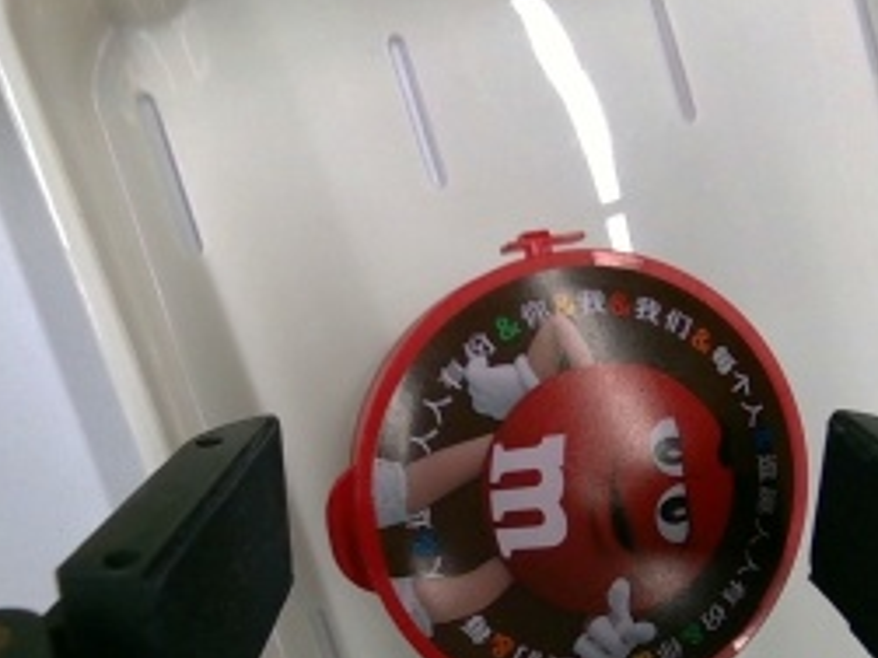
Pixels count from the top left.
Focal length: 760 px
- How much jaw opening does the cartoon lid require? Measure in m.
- about 0.063 m
